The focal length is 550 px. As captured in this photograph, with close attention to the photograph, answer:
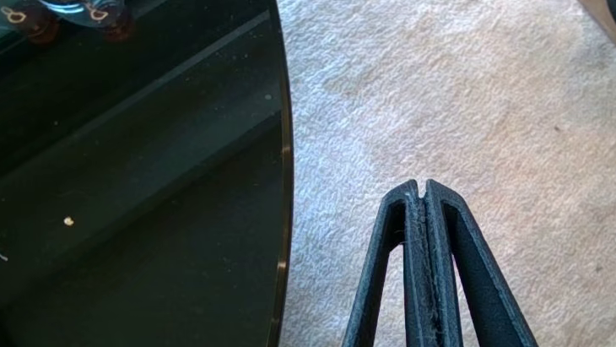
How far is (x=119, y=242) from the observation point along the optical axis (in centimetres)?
26.1

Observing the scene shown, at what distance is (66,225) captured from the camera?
269mm

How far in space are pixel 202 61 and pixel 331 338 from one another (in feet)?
1.508

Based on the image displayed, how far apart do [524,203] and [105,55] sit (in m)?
0.551

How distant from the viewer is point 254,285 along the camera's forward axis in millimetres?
243

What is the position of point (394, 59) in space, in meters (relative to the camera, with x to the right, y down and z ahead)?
(0.118, -0.152, 0.754)

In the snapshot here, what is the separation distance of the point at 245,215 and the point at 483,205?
1.641 ft

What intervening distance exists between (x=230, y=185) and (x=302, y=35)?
55.2 cm

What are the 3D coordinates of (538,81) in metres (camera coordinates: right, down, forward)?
(0.312, -0.124, 0.727)

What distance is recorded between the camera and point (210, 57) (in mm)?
283

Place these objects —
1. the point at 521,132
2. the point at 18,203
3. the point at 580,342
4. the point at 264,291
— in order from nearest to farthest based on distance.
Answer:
the point at 264,291, the point at 18,203, the point at 580,342, the point at 521,132

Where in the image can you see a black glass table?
(87, 213)

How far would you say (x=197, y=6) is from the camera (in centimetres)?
29.0

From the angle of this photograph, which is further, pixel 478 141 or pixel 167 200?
pixel 478 141

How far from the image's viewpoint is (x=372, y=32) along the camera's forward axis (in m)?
0.768

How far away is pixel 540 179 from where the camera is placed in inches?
27.12

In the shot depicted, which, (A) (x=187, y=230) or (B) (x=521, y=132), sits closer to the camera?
(A) (x=187, y=230)

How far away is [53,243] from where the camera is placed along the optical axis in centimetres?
26.7
